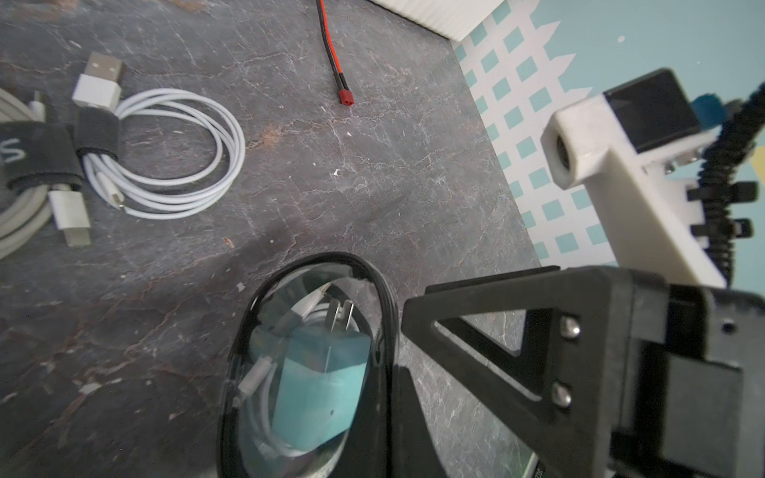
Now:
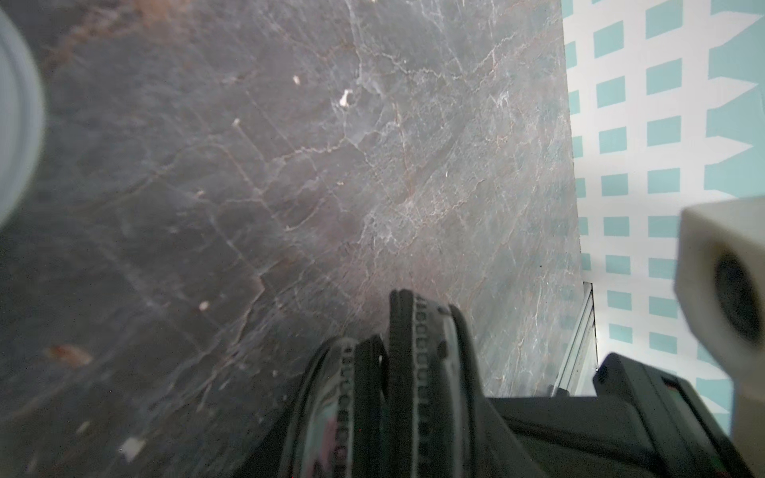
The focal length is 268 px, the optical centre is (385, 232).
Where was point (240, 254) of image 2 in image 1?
[287, 225]
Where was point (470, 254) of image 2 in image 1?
[423, 265]
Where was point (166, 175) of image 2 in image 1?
[264, 191]
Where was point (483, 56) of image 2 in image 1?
[421, 158]
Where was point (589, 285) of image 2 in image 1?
hidden
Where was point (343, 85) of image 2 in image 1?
[335, 167]
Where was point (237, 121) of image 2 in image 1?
[290, 176]
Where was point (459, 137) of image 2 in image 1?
[407, 196]
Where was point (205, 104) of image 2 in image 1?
[279, 170]
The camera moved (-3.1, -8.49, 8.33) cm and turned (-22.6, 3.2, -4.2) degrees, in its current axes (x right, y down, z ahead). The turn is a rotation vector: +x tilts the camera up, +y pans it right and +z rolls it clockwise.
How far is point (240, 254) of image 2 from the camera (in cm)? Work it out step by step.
Same point in image 1: (287, 225)
Lens distortion: small
With the camera's turn undone = (287, 225) rotated by (22.6, -3.2, 4.2) degrees = (263, 101)
Parallax in y = 101 - 254 = -153 px
Pixels from centre = 101 - 232 = -131 px
Depth = (focal length · move down - pixels from centre · move ahead) / parallax = (268 · (-8.49) - (-131) · 8.33) / (-153) = (-2275.32 - (-1091.23)) / (-153) = -1184.09 / (-153) = 7.7 cm
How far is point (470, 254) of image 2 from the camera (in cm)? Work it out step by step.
Same point in image 1: (423, 265)
Lens distortion: small
With the camera's turn undone = (423, 265) rotated by (22.6, -3.2, 4.2) degrees = (410, 160)
Parallax in y = 160 - 254 = -94 px
Pixels from centre = 160 - 232 = -72 px
Depth = (focal length · move down - pixels from centre · move ahead) / parallax = (268 · (-8.49) - (-72) · 8.33) / (-94) = (-2275.32 - (-599.76)) / (-94) = -1675.56 / (-94) = 17.8 cm
